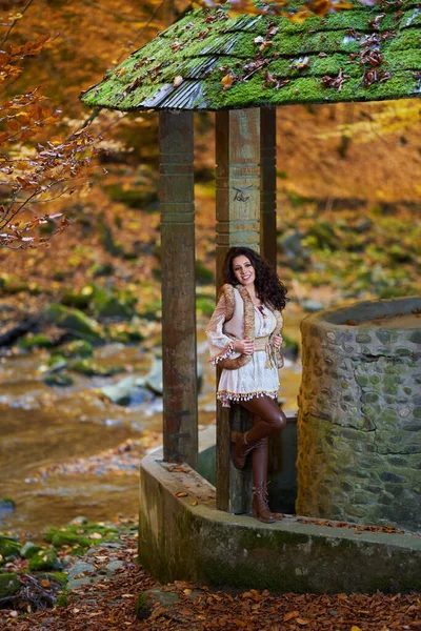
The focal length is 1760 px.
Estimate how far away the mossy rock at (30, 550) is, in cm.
1372.4
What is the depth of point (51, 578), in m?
12.332
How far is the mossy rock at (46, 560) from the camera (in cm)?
1309.8
